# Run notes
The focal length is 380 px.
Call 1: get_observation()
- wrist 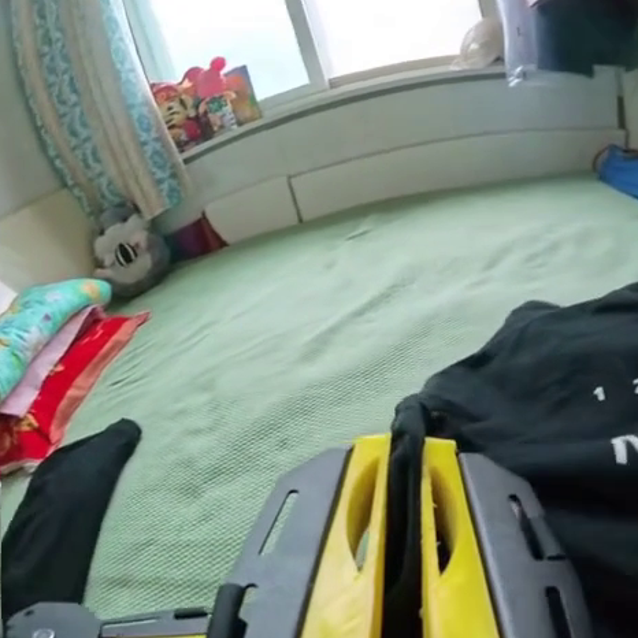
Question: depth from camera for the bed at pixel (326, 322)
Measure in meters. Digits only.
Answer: 0.71

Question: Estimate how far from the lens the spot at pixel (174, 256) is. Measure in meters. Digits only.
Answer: 1.70

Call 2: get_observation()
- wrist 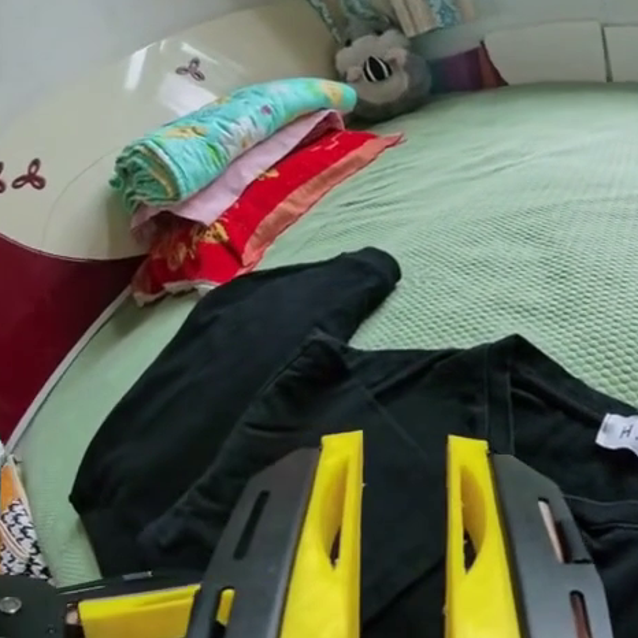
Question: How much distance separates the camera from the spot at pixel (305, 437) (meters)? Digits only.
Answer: 0.27

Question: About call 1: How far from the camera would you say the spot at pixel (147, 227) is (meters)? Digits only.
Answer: 1.57

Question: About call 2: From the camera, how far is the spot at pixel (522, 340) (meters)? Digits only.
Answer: 0.23

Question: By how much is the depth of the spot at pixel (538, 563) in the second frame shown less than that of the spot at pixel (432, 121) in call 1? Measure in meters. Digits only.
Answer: 1.28

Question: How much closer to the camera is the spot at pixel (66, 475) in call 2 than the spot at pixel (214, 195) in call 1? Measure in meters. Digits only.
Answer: 1.09

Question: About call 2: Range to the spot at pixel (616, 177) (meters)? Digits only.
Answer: 0.38

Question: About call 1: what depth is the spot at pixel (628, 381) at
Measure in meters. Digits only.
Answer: 0.20

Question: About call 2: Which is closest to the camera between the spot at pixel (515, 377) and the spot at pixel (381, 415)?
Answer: spot at pixel (515, 377)

